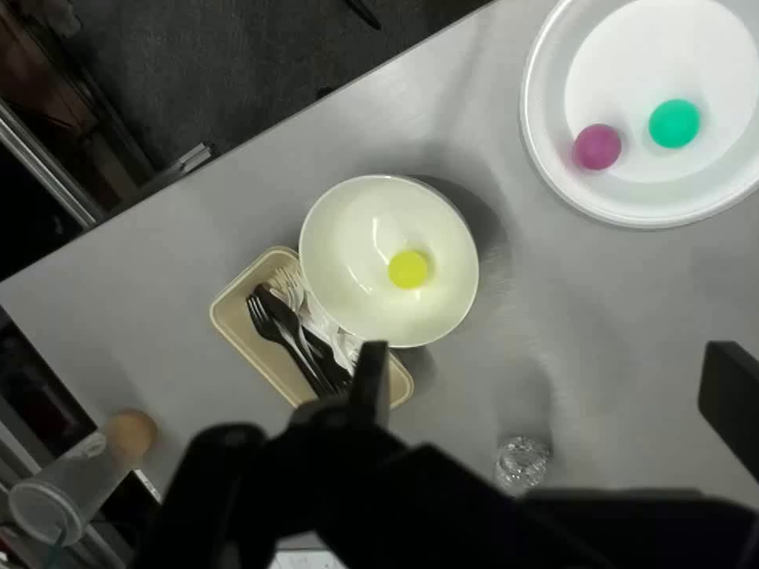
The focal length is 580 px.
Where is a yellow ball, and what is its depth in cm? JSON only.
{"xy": [408, 265], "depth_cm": 58.3}
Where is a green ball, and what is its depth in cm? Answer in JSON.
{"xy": [675, 121], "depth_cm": 47.2}
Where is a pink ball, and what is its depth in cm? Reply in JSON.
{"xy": [598, 141], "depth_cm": 49.6}
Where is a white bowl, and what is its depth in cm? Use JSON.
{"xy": [380, 216], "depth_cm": 58.7}
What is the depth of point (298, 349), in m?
0.69
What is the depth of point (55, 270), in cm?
75.7
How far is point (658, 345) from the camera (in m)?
0.59
